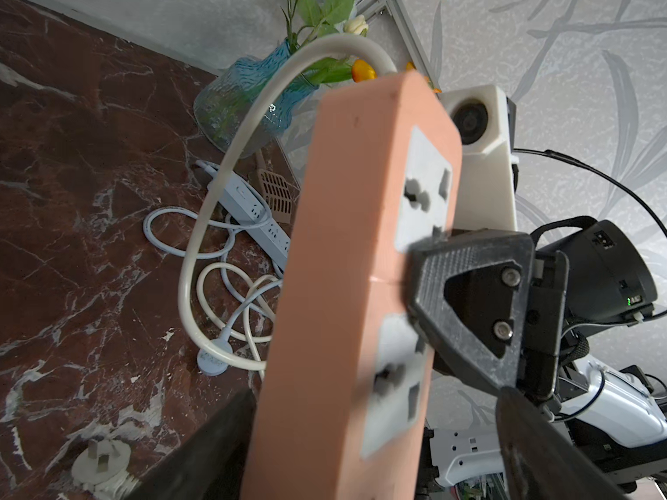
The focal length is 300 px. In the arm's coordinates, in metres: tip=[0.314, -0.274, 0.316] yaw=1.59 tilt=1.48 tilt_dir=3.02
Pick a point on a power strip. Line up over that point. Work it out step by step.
Power strip: at (239, 201)
Where the gripper would land: (376, 402)
Gap right in the image ≈ 0.000 m
Gap up in the image ≈ 0.354 m
Image right, in the arm's axes = (cos(yaw), sin(yaw)) = (cos(1.59), sin(1.59)) = (-0.019, 1.000)
Image up, in the arm's axes = (-sin(yaw), cos(yaw)) = (-1.000, -0.019)
Move = gap right × image right + gap up × image up = 0.000 × (-0.019, 1.000) + 0.354 × (-1.000, -0.019) = (-0.354, -0.007) m
Goal = tip + move = (0.314, -0.274) + (-0.354, -0.007) = (-0.040, -0.281) m
Length of the move = √((-0.354)² + (-0.007)²) = 0.354 m
Lined up to begin with (within 0.02 m)? 0.354 ≥ 0.02, so no
